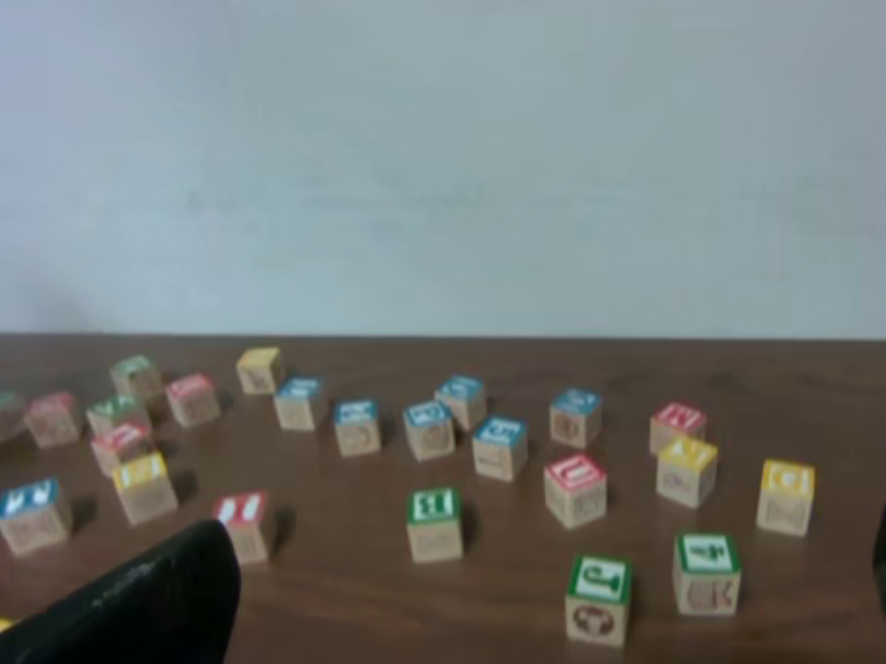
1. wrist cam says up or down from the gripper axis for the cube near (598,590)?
Down.
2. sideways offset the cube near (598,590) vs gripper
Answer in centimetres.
Right 3cm.
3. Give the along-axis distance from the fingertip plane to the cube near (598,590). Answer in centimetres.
17cm.
